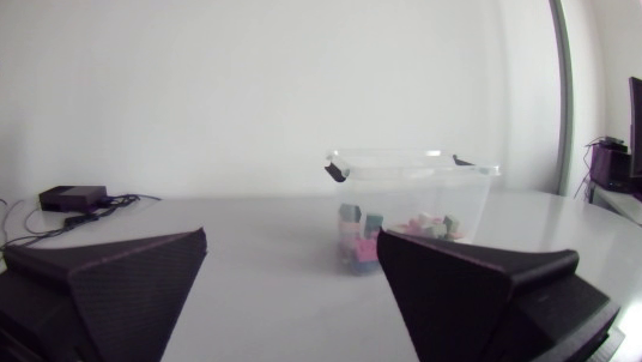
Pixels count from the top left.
[request] camera to the spot at x=361, y=320 longer than camera to the spot at x=464, y=146? Write 1 for yes and 0 for no.
[reply] 0
[request] Looking at this photo, is the spot at x=182, y=18 farther from the camera than the spot at x=504, y=192? Write 1 for yes and 0 for no.
[reply] 0
[request] how far away is the spot at x=125, y=137 from the camera in this shot
Answer in cm. Digits only.
[reply] 68
[request] need distance the spot at x=464, y=146 to the spot at x=361, y=320
Answer in cm. Digits only.
[reply] 82
